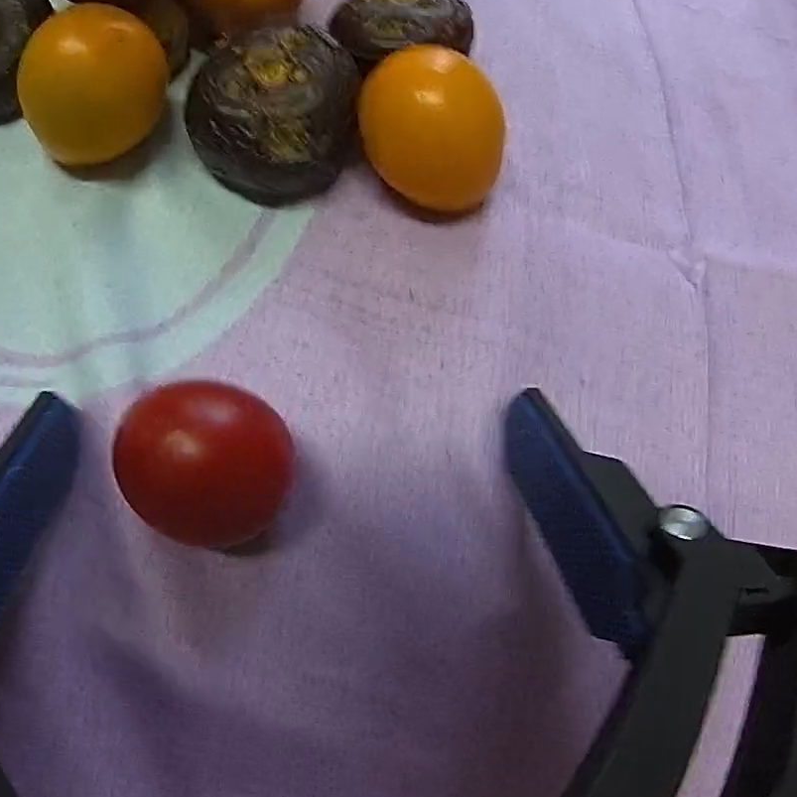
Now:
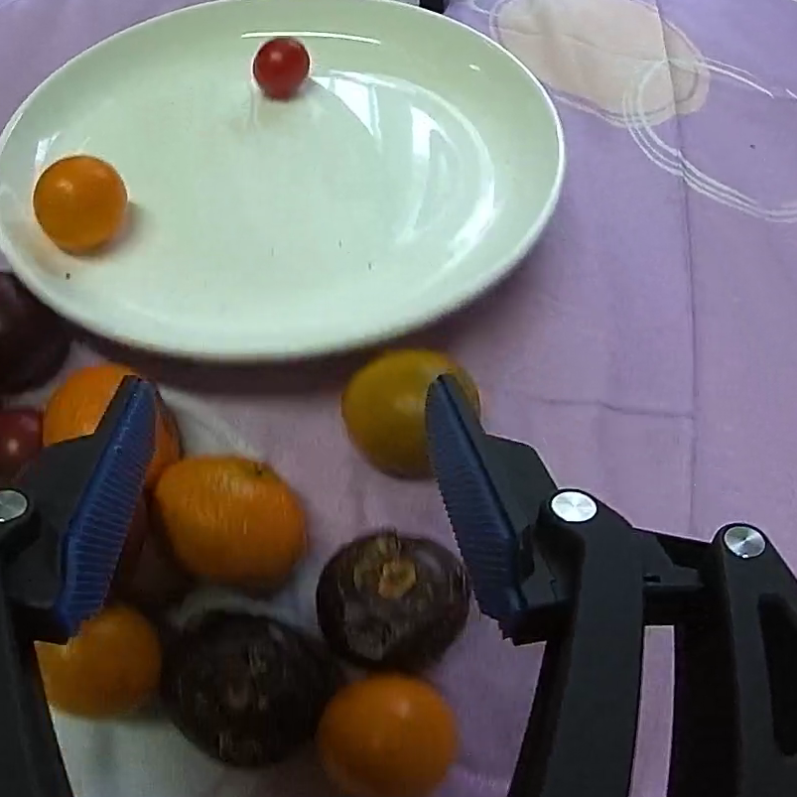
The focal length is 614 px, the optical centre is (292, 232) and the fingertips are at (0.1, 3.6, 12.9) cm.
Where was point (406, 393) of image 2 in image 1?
out of view
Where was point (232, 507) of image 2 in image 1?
out of view
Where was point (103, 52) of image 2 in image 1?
out of view
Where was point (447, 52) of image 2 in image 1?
out of view
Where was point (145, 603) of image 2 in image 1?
[155, 31]
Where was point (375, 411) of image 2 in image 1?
out of view
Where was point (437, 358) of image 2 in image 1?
out of view
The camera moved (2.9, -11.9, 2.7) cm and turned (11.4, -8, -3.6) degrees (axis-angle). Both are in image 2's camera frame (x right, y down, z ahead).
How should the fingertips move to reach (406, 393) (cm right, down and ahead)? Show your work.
In image 1: out of view, so can't triangulate
Estimated depth: about 16.9 cm
Right of the camera: about 3.3 cm
Down from the camera: about 4.6 cm
From the fingertips = (right, down, depth) - fingertips = (3.3, 4.6, 16.9) - (0.1, 3.6, 12.9) = (3.2, 1.0, 4.0) cm
Between the fingers? no
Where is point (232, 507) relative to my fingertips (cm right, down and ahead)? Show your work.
In image 1: out of view, so can't triangulate
Estimated depth: about 14.4 cm
Right of the camera: about -1.5 cm
Down from the camera: about 7.0 cm
From the fingertips = (right, down, depth) - fingertips = (-1.5, 7.0, 14.4) - (0.1, 3.6, 12.9) = (-1.6, 3.4, 1.5) cm
Between the fingers? no
